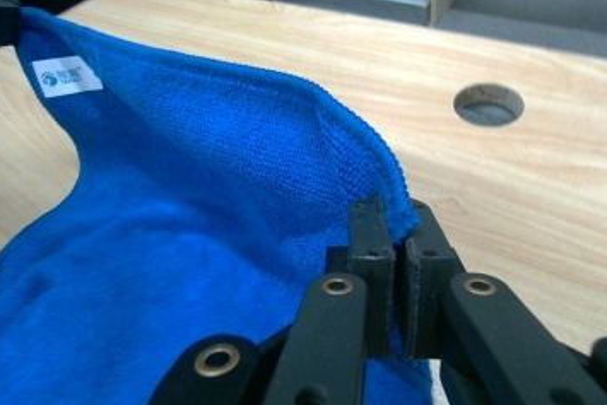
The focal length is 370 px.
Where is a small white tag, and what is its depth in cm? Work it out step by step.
Location: (65, 76)
Endpoints: (65, 56), (70, 93)
Apparent span = sqrt((70 - 65)^2 + (93 - 56)^2) = 37 px
Actual span: about 2.1 cm
Depth = focal length * actual span / apparent span = 370 * 2.1 / 37 = 21.0 cm
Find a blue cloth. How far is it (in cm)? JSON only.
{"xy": [171, 258], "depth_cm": 22.3}
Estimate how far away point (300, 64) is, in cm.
33.8
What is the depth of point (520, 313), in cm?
6.1
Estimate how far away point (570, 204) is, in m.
0.215
